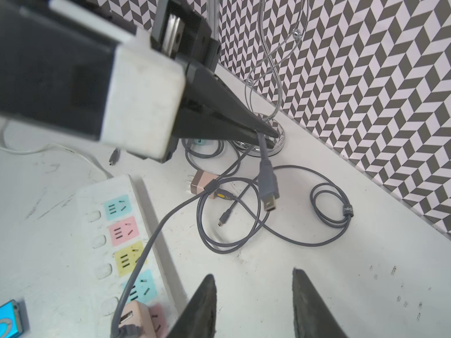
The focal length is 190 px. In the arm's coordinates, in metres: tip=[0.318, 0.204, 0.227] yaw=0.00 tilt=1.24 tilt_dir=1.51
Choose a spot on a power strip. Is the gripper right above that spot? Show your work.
Power strip: pixel (116, 231)
Going straight down, the gripper lands at: (207, 336)
Error right in the image ~ -0.154 m
Error up in the image ~ 0.113 m
Image right, in the arm's axes = (cos(yaw), sin(yaw)) = (cos(0.00), sin(0.00)) = (1.000, 0.000)
Image up, in the arm's axes = (-sin(yaw), cos(yaw)) = (0.000, 1.000)
Move = error right * image right + error up * image up = -0.154 * (1.000, 0.000) + 0.113 * (0.000, 1.000) = (-0.154, 0.113) m
Goal = tip + move = (0.318, 0.204) + (-0.154, 0.113) = (0.164, 0.317) m
Distance to move = sqrt((-0.154)**2 + 0.113**2) = 0.191 m
Lined up (within 0.02 m)? 0.191 >= 0.02, so no
